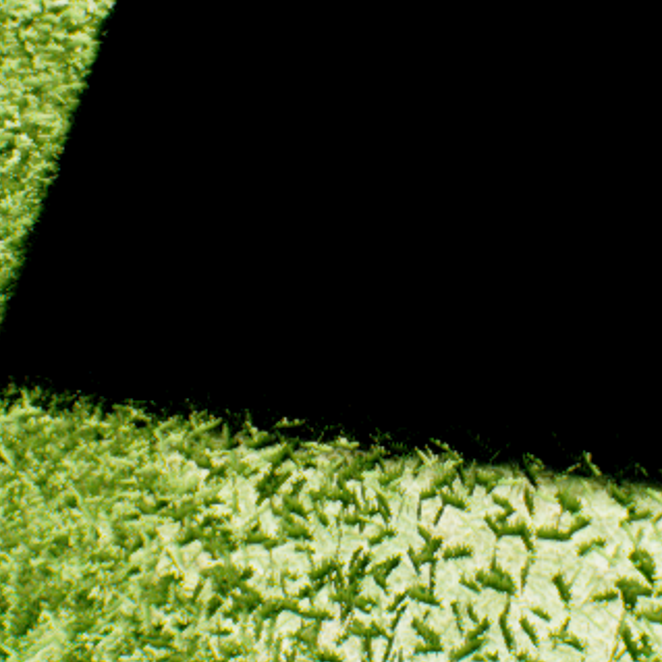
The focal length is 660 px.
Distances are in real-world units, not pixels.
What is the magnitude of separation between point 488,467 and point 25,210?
2686mm

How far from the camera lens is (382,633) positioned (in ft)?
7.67

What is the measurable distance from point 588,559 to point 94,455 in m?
1.84

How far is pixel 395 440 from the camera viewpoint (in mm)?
2702

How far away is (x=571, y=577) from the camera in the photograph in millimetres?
2377

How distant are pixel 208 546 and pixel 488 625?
979 millimetres

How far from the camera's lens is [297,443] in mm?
2730

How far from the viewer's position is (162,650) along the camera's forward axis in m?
2.40

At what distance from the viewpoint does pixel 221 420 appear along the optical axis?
2.81m

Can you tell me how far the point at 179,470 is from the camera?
8.78ft

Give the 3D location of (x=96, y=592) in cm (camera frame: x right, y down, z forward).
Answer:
(-74, 82, 253)

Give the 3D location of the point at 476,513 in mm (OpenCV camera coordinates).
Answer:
(554, 641, 2539)

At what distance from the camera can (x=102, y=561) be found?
101 inches

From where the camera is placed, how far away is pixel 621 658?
7.32ft

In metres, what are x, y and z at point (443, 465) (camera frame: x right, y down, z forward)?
(0.45, 0.48, 2.61)
